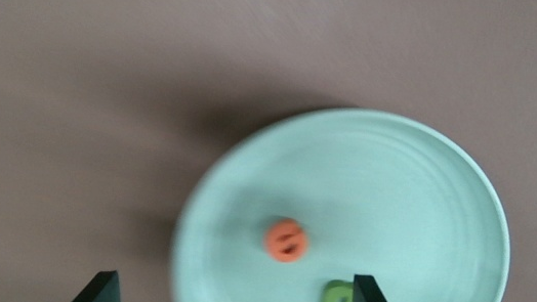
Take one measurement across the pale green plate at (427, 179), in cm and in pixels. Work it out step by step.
Actual size ≈ 19.8 cm
Edge pixels: (173, 246), (509, 246)
Apparent size = 509 - 173 = 336 px
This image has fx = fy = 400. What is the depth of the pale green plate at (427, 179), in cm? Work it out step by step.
Depth = focal length * actual size / apparent size = 400 * 19.8 / 336 = 23.6 cm
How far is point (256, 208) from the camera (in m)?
0.25
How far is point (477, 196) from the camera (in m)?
0.24
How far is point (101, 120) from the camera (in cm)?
23.9
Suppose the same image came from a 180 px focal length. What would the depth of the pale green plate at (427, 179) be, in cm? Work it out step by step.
Depth = focal length * actual size / apparent size = 180 * 19.8 / 336 = 10.6 cm
